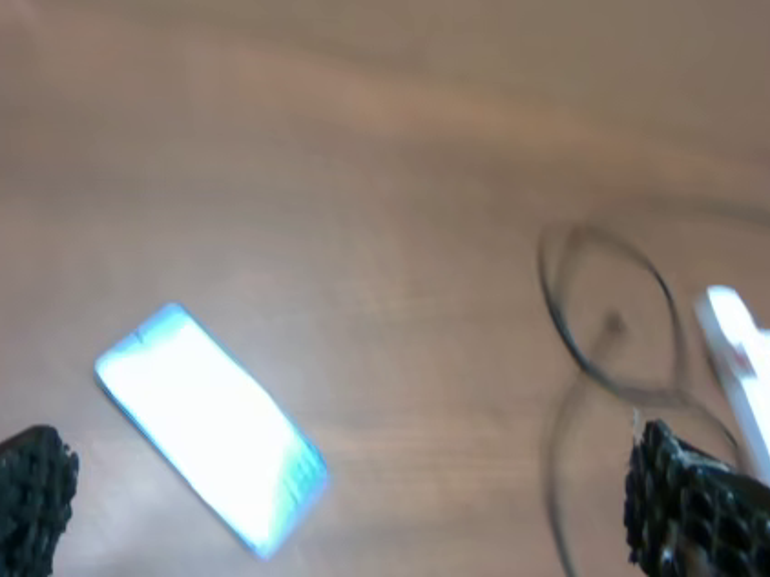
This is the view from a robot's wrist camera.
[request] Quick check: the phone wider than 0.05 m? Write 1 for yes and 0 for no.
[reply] 1
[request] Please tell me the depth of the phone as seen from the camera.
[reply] 0.412 m
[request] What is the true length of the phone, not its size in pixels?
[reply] 0.173 m
